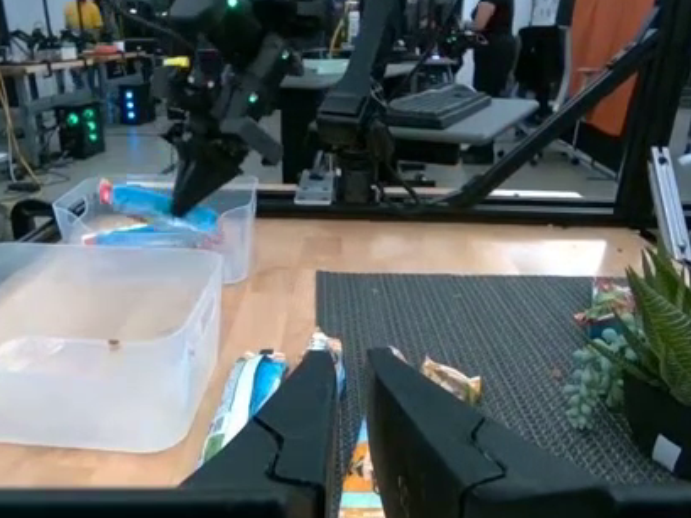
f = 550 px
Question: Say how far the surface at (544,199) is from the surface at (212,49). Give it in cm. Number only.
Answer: 49.5

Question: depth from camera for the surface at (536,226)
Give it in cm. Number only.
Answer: 73.9

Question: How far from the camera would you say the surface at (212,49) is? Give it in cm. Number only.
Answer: 51.5

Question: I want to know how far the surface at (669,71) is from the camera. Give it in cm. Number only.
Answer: 68.1

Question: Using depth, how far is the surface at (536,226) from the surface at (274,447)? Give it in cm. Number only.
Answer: 72.3

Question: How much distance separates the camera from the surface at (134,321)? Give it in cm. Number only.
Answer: 46.6

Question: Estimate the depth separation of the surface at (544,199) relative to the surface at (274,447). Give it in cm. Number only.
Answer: 71.7

